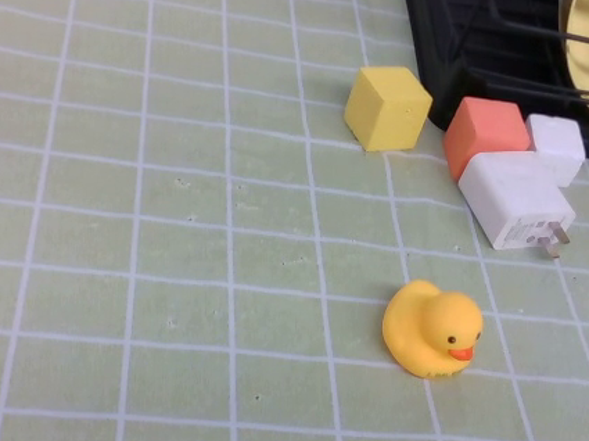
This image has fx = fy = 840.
Query: With col = 1 - int(2 * x / width), which index would the orange block at (x=487, y=125) get, column 0 or column 1?
Result: column 0
Query: Sweeping a sheet leftward across the whole view, which ends up covered last: the rubber duck or the white plug adapter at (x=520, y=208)?
Result: the rubber duck
Query: If a reach ended at the white plug adapter instead of the rubber duck, which way must the arm go to fix it, left or right?
Result: left
Query: In a coordinate system for this image where y increases upward, would the white plug adapter get a higher y value than the rubber duck?
Result: yes
